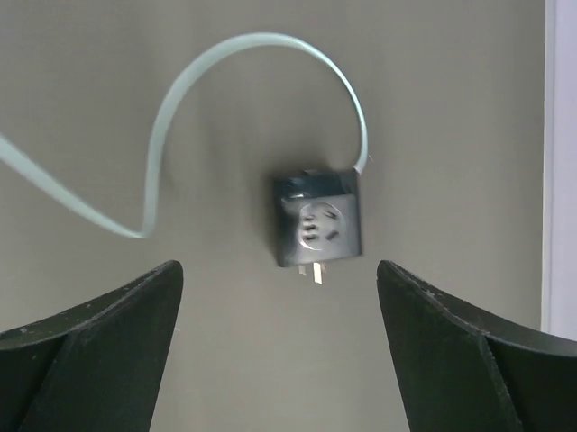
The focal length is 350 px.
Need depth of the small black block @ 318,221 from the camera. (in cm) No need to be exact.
Roughly 24 cm.
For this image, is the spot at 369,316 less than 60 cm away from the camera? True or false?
True.
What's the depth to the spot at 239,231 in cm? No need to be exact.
Roughly 29 cm.
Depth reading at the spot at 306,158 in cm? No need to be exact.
Roughly 29 cm.
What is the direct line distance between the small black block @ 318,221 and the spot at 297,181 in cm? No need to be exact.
Roughly 3 cm.
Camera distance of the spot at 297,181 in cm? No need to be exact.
Roughly 24 cm.
